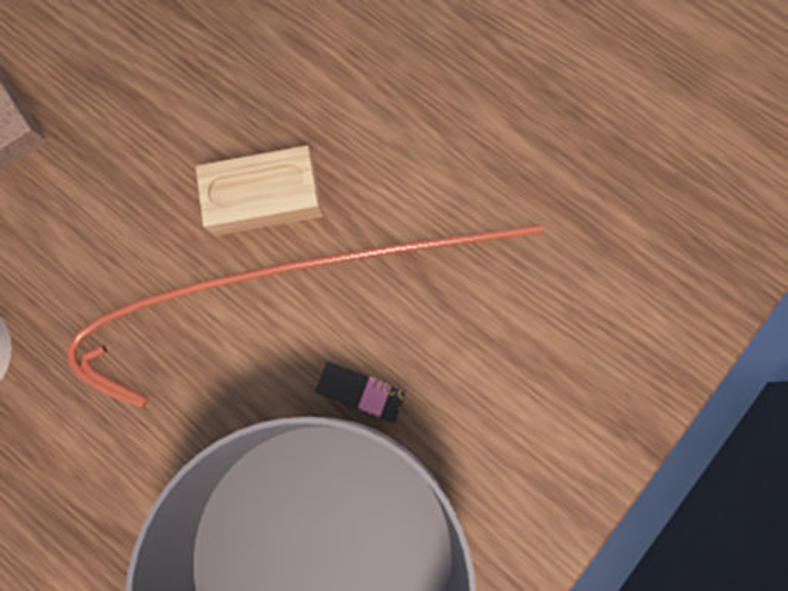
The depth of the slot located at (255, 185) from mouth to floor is 0.005 m.
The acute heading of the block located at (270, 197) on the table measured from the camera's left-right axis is 10 degrees.
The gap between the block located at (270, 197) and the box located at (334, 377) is 0.095 m.
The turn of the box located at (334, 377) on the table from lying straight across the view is 21 degrees.
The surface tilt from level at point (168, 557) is 86 degrees.
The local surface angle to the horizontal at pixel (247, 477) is 0 degrees.
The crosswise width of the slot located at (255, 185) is 0.020 m.
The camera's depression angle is 80 degrees.
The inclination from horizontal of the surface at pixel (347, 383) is 0 degrees.
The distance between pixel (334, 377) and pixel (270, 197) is 0.121 m.
